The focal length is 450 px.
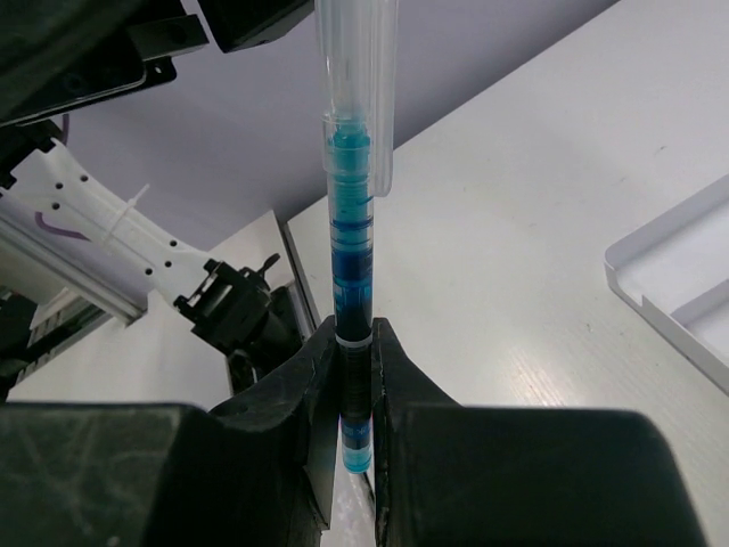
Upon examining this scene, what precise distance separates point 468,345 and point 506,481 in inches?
16.91

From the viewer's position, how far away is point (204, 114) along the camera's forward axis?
2.105ft

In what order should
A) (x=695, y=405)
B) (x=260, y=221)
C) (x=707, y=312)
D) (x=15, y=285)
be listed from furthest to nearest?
(x=15, y=285), (x=260, y=221), (x=707, y=312), (x=695, y=405)

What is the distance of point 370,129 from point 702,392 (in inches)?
14.54

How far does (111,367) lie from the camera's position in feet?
2.34

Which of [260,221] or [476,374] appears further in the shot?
[260,221]

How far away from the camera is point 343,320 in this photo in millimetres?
111

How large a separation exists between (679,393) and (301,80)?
0.60 metres

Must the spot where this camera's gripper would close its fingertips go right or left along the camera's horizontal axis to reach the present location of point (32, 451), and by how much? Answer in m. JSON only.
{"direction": "left", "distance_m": 0.019}

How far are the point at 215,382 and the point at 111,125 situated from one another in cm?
38.1

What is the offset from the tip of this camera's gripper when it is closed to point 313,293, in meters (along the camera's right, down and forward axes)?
(-0.075, 0.012, 0.451)

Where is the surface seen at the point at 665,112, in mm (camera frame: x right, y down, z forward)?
(337, -183, 511)

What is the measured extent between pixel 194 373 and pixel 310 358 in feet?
1.87

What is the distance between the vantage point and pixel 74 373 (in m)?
0.75

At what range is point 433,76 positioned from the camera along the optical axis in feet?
2.35

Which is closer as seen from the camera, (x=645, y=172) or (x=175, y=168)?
(x=645, y=172)

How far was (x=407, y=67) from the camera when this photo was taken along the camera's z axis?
69.5 centimetres

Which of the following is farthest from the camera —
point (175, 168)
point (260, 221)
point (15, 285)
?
point (15, 285)

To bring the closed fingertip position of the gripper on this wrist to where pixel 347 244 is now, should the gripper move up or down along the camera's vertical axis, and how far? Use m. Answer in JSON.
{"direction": "up", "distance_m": 0.025}

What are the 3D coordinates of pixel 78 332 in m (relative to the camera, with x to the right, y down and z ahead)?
(-0.561, 0.117, 0.837)

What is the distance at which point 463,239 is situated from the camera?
1.758ft

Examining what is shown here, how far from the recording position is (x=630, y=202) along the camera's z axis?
0.46 m

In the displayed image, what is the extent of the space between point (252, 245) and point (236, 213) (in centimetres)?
6.9

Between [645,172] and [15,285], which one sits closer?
[645,172]

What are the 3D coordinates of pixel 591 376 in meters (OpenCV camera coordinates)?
(0.184, 0.090, 0.375)

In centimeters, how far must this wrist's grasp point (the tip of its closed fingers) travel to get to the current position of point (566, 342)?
31.5

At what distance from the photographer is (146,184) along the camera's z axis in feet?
2.21
